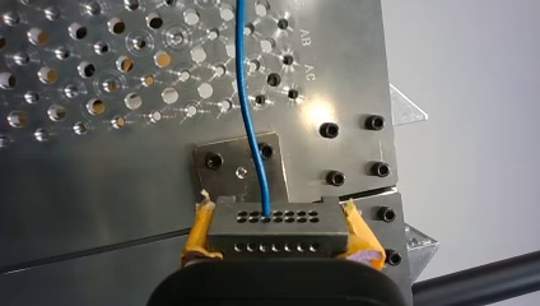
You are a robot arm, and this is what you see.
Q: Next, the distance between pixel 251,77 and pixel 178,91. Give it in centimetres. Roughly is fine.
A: I get 4 cm.
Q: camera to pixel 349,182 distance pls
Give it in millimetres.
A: Around 244 mm.
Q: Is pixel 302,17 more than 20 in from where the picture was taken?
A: no
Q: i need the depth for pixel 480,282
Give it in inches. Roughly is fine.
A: I'd say 12 in.
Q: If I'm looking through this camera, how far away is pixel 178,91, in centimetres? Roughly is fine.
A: Somewhere near 22 cm.
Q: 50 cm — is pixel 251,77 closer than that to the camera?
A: yes
